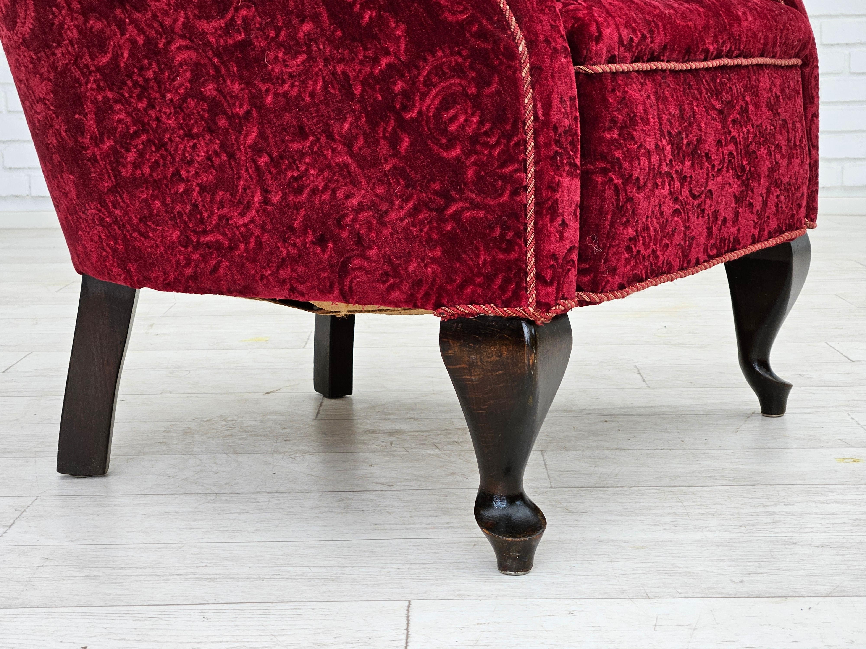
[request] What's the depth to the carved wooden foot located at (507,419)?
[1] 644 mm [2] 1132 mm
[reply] [2] 1132 mm
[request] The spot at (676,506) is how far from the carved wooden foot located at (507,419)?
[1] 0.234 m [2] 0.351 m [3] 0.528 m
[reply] [1] 0.234 m
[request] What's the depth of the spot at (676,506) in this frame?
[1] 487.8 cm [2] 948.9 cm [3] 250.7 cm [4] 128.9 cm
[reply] [4] 128.9 cm
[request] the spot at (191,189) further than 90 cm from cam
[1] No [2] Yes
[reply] [2] Yes
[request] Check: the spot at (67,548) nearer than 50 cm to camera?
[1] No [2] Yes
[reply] [1] No
